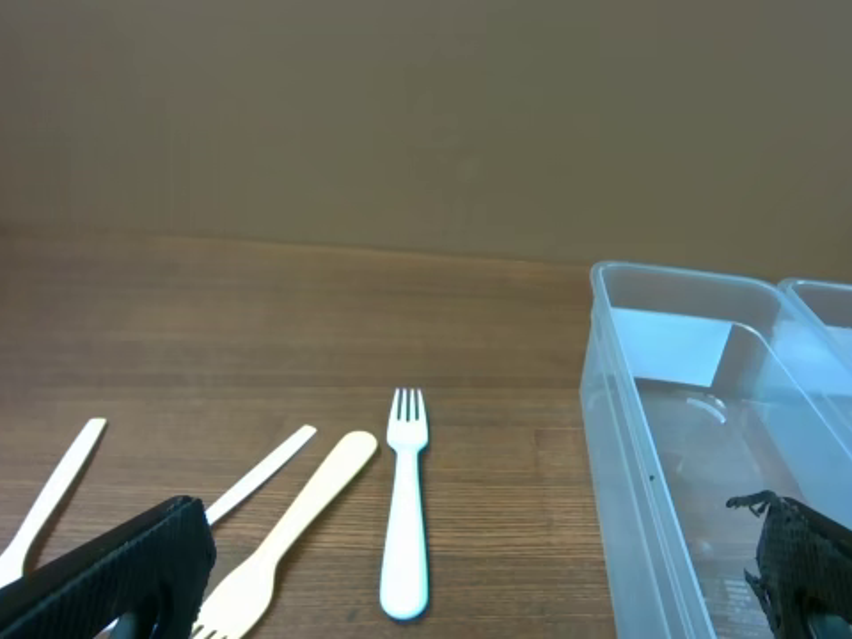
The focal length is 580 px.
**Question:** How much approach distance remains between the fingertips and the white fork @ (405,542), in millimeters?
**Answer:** 142

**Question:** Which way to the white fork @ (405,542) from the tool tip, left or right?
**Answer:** left

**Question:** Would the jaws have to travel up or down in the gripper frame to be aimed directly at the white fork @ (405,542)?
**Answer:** down

